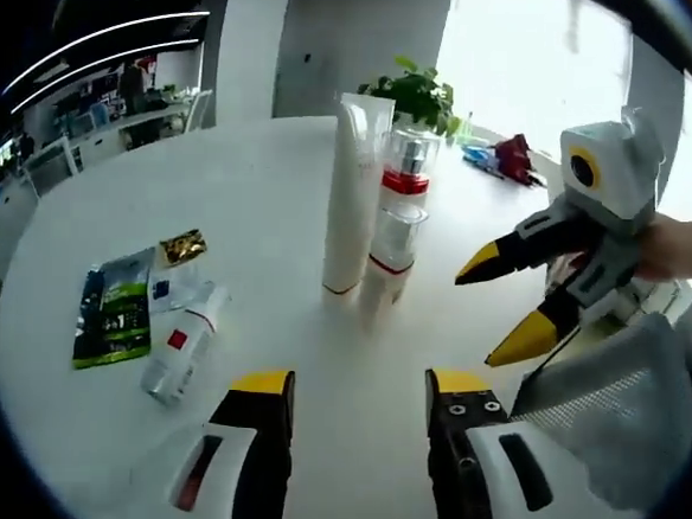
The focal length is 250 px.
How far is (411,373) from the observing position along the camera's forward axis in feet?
0.65

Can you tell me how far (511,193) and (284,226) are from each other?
2.403 feet

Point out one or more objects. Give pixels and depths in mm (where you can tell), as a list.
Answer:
- small white tube [184,352]: 153 mm
- green sachet [113,316]
- round white table [119,186]
- tall white tube [353,192]: 155 mm
- potted plant [421,90]: 688 mm
- red-banded pump bottle [405,173]: 185 mm

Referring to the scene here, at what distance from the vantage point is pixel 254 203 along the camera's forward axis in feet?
1.24

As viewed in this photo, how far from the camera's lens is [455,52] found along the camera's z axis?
5.066 feet

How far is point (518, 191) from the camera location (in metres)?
0.73

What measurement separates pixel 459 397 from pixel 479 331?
0.20 m

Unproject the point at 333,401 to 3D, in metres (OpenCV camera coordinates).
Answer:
(-0.011, 0.109, 0.172)

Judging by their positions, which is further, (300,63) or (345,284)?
(300,63)

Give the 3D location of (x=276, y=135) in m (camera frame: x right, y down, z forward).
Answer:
(-0.235, -0.408, 0.739)

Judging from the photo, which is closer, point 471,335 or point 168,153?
point 471,335

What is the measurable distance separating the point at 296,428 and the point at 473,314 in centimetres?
22.0

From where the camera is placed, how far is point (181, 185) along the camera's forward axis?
40.8 centimetres

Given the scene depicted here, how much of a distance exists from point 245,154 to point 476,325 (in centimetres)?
61.6

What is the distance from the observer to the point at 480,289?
0.29 m

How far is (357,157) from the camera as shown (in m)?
0.14

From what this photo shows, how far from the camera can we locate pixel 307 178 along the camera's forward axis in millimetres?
480

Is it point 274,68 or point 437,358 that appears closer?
point 437,358
